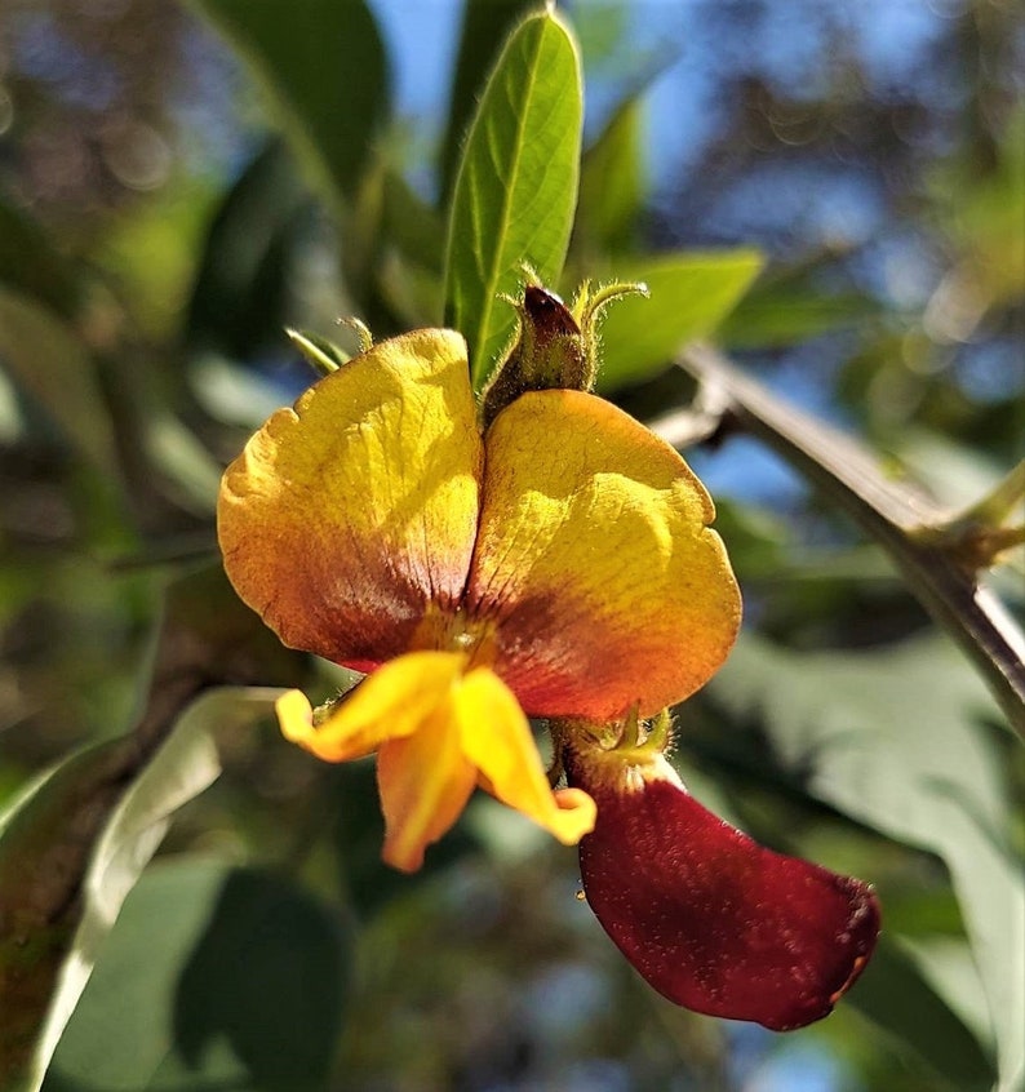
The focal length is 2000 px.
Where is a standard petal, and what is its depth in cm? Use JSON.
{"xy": [359, 502], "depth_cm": 7.5}
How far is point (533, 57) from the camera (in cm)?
8.5
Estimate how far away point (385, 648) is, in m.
0.077
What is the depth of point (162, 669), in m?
0.097
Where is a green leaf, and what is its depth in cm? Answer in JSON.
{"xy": [515, 186], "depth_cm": 8.7}
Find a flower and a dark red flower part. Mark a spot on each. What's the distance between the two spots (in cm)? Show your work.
Flower: at (474, 577), depth ≈ 7.8 cm
Dark red flower part: at (718, 905), depth ≈ 7.6 cm
Gap in the image plane ≈ 1.6 cm
Depth gap = 7.8 - 7.6 = 0.2 cm
Straight-line distance = √(gap in the image plane² + depth gap²) = √(1.6² + 0.2²) = 1.6 cm
